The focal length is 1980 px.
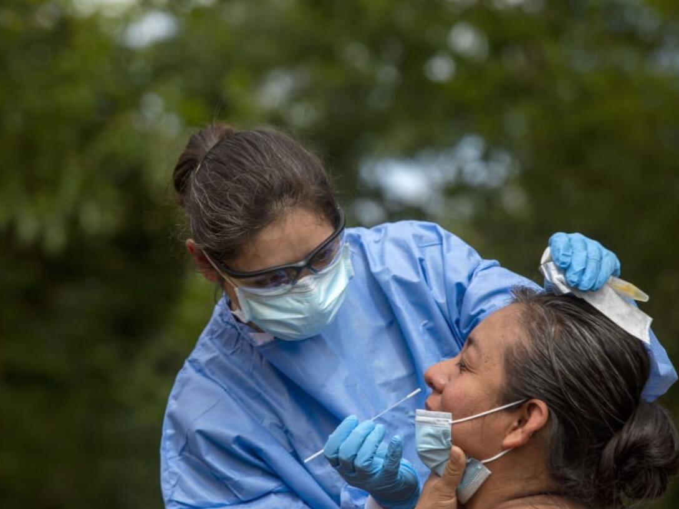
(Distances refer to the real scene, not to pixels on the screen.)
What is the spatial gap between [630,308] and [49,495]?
1164 centimetres

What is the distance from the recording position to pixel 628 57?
13.5m

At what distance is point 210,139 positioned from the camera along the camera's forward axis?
518 centimetres

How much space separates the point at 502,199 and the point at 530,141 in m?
1.20

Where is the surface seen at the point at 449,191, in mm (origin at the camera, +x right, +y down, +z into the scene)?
(829, -473, 14852)

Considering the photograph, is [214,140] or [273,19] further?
[273,19]

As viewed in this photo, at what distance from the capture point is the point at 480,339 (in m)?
4.43

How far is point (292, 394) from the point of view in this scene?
494 centimetres

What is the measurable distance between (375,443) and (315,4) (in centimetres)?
999

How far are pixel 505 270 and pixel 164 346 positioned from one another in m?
8.77

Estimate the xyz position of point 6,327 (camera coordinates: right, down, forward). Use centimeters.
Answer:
(-239, 52, 1419)

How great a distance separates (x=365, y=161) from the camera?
1614 cm

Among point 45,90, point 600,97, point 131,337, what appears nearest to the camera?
point 45,90

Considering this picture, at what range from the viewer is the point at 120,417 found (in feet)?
48.2

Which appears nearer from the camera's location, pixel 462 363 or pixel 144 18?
pixel 462 363

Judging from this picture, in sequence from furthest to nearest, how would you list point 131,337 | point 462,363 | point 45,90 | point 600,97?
point 131,337
point 600,97
point 45,90
point 462,363

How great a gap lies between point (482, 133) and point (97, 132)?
13.5 feet

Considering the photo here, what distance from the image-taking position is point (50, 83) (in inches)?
400

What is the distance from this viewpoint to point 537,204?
13.1 metres

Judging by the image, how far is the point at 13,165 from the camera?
1019cm

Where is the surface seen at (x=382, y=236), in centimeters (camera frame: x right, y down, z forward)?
(11, -5, 521)

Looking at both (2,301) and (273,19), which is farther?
(273,19)

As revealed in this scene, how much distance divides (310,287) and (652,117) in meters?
7.97
